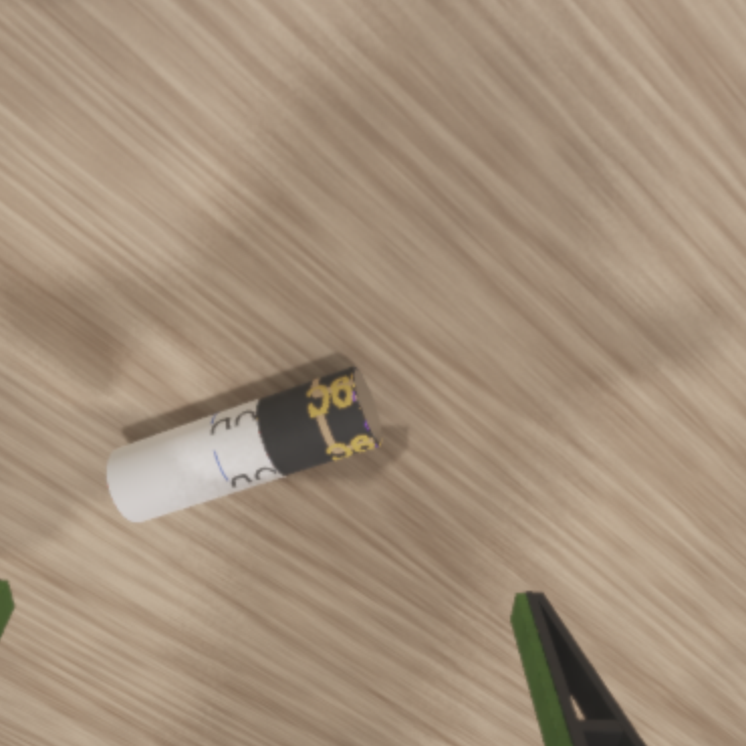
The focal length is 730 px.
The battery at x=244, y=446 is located 4.3 centimetres from the end effector's fingertips.
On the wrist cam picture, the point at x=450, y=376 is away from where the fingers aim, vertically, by 1.6 centimetres up.
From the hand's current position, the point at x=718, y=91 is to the right.
